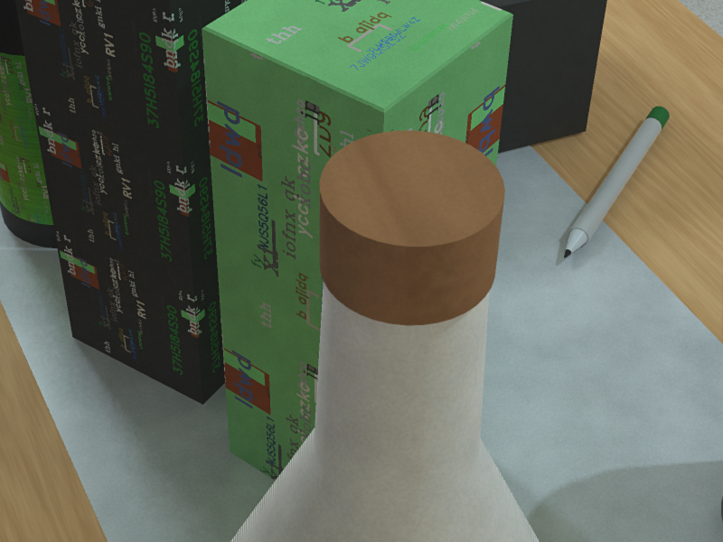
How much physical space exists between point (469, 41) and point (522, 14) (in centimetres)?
25.2

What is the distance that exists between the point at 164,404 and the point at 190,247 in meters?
0.092

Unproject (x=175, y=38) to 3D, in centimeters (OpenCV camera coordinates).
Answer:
(-6.3, -7.9, 46.3)

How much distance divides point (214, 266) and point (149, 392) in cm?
7.7

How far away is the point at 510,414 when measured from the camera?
58.7 centimetres

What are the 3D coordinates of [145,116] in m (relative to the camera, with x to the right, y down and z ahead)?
(-0.078, -0.056, 0.494)

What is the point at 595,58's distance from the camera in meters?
0.706

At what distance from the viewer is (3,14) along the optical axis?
573 mm

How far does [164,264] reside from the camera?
0.542 m

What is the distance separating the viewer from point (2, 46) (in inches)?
23.01

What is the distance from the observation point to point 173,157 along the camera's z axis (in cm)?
49.9

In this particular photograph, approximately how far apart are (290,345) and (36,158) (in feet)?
0.636

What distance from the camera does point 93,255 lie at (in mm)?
566

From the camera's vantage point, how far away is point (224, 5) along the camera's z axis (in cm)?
48.2

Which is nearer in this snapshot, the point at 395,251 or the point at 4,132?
the point at 395,251

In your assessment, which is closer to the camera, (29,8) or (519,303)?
(29,8)

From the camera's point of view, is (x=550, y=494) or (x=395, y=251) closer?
(x=395, y=251)
